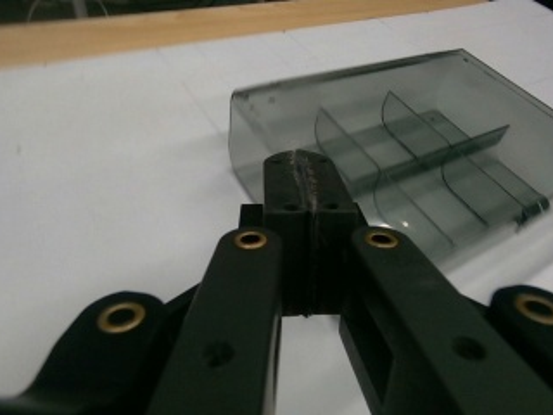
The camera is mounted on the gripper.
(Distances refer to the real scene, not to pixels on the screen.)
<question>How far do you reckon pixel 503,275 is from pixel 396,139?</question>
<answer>4.5 inches.</answer>
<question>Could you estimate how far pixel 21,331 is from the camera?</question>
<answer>5.8 inches.</answer>
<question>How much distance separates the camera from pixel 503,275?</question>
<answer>8.1 inches.</answer>
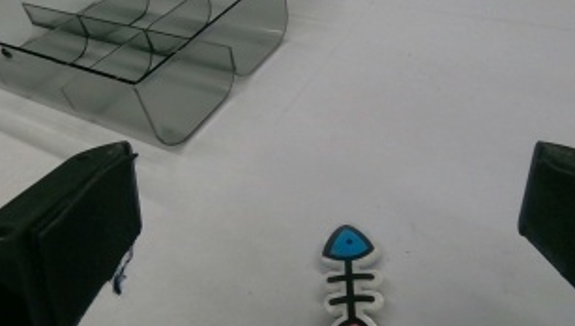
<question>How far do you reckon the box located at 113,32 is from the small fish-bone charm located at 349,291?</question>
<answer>8.2 inches.</answer>
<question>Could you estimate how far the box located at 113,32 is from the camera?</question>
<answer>9.7 inches.</answer>
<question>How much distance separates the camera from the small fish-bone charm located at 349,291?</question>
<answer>5.1 inches.</answer>
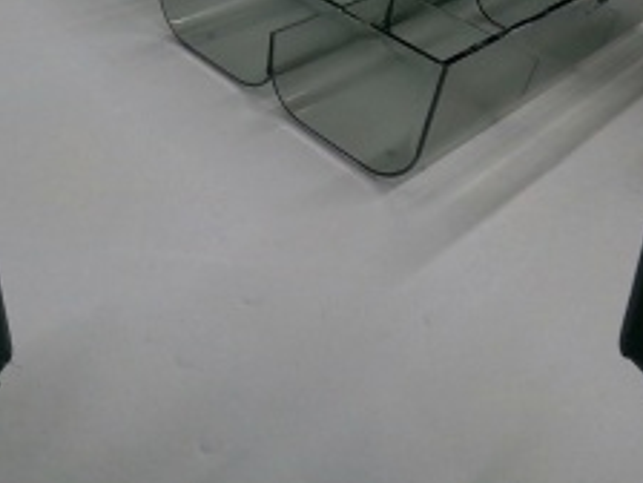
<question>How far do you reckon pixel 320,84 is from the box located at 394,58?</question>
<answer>1.3 inches.</answer>
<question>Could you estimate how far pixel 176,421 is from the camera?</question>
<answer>5.2 inches.</answer>
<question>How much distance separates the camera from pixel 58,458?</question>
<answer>4.8 inches.</answer>
